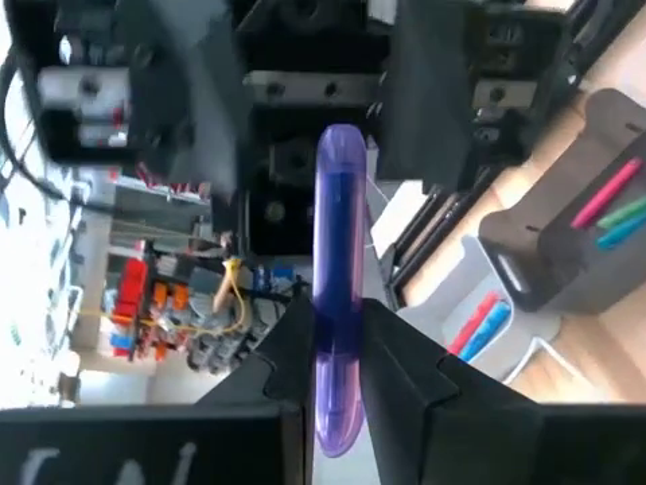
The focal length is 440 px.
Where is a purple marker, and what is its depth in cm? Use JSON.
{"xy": [342, 156], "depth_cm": 8.8}
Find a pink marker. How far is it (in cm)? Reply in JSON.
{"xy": [621, 179], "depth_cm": 44.1}
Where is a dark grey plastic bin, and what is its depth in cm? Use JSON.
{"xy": [540, 236], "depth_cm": 52.3}
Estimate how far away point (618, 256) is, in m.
0.366
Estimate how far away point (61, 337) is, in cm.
422.5
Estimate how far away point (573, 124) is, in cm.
51.1
